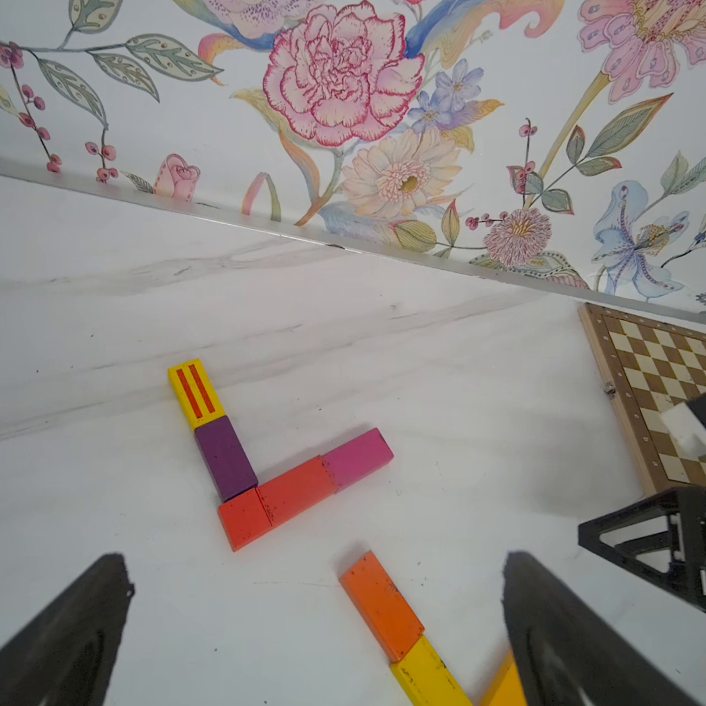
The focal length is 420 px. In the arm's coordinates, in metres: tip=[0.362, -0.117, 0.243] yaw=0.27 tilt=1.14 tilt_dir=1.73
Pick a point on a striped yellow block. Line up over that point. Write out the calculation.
Striped yellow block: at (194, 394)
Going straight down, the gripper lands at: (233, 650)
Error right in the picture ≈ -0.052 m
Error up in the picture ≈ 0.164 m
Picture right, in the arm's axes = (cos(yaw), sin(yaw)) = (cos(0.27), sin(0.27)) = (0.964, 0.267)
Picture up, in the arm's axes = (-sin(yaw), cos(yaw)) = (-0.267, 0.964)
Move = error right × picture right + error up × picture up = -0.052 × (0.964, 0.267) + 0.164 × (-0.267, 0.964) = (-0.094, 0.144) m
Goal = tip + move = (0.362, -0.117) + (-0.094, 0.144) = (0.268, 0.027) m
Distance to move = √((-0.094)² + 0.144²) = 0.172 m
Already lined up (within 0.02 m)? 0.172 ≥ 0.02, so no
